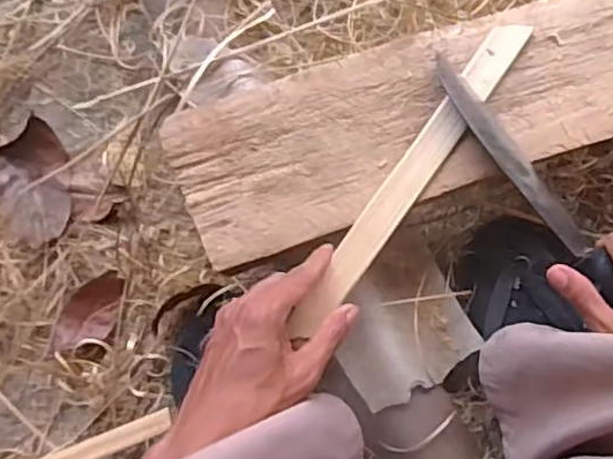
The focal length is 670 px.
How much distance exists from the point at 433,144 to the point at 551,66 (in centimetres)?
11.7

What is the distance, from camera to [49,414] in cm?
66.1

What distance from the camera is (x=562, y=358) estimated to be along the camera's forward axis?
1.246 feet

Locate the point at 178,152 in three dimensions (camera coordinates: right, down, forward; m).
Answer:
(-0.087, -0.056, 0.535)

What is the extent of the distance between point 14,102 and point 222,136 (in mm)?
272

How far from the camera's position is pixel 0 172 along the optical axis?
0.670 m

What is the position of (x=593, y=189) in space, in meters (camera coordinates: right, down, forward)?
(0.268, -0.038, 0.587)

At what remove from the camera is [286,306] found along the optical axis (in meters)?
0.465

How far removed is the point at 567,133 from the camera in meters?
0.501

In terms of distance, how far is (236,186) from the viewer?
1.740 feet

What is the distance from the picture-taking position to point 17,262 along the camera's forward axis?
645mm

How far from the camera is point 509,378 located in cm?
45.4

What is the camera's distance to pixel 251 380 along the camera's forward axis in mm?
435

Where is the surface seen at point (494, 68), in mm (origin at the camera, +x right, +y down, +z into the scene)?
(148, -126, 510)
